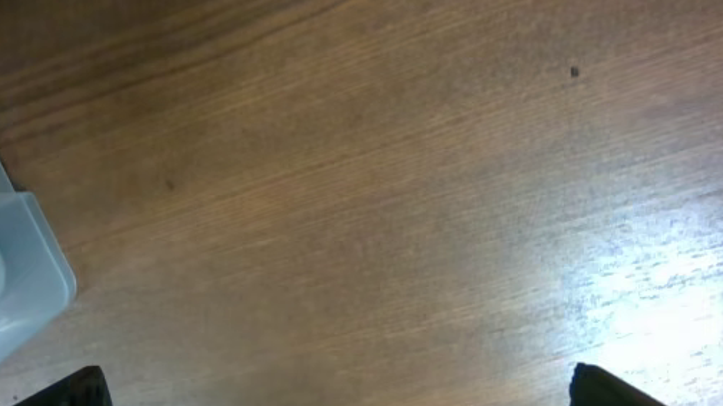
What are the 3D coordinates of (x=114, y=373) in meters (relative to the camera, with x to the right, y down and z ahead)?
(-0.160, 0.110, 0.285)

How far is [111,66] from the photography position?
250 mm

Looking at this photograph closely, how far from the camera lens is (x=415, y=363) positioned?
0.909 feet

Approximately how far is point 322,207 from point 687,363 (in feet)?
0.743

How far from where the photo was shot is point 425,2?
0.241m

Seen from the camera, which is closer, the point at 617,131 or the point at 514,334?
the point at 617,131

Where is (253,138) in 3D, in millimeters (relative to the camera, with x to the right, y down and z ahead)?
(-60, -36, 255)

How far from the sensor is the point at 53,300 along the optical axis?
10.65 inches

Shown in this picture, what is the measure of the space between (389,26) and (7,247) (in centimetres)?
25.3

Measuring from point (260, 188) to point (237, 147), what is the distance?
0.026m

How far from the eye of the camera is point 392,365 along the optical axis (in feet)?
0.912

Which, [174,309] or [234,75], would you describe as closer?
[234,75]

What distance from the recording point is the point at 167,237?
0.267 metres

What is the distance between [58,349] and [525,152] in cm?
30.9

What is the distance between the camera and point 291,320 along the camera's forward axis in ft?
0.900

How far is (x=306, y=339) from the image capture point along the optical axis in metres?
0.277

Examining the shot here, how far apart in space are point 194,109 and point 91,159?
7.0 cm

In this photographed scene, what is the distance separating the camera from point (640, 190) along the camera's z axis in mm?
255

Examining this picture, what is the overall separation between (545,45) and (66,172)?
273mm

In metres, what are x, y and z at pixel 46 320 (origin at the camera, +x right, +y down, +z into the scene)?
(-0.194, 0.072, 0.270)
